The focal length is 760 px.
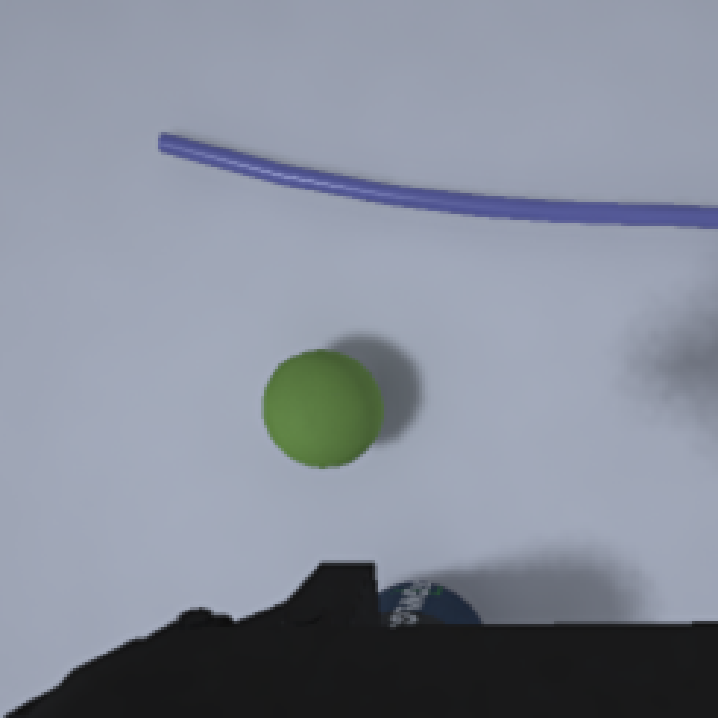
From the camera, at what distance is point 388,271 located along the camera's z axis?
0.894ft

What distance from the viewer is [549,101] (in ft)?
0.825

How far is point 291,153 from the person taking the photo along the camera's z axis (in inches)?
10.89

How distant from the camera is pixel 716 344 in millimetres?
244

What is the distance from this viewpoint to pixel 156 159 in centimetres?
28.9

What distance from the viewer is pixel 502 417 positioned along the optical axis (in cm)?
26.8

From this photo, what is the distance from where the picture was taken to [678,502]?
0.253 m

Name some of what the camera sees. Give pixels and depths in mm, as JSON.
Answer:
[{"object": "ball", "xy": [323, 408], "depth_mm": 244}]
